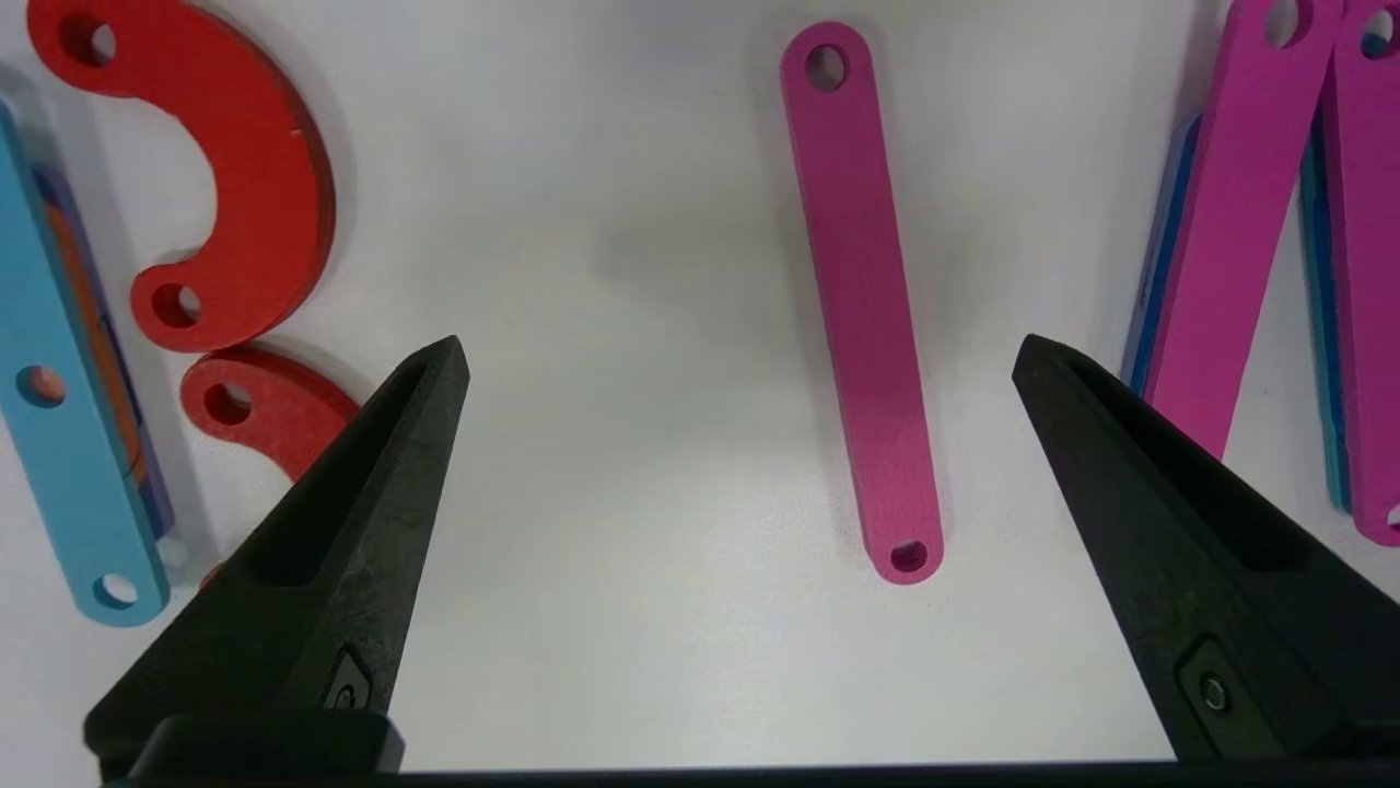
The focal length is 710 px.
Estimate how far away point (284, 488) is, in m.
0.169
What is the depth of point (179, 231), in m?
0.150
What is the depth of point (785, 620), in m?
0.185
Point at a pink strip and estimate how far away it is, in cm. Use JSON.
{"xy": [864, 296], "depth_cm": 15.2}
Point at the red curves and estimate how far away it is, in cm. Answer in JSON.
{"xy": [252, 163], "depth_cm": 13.8}
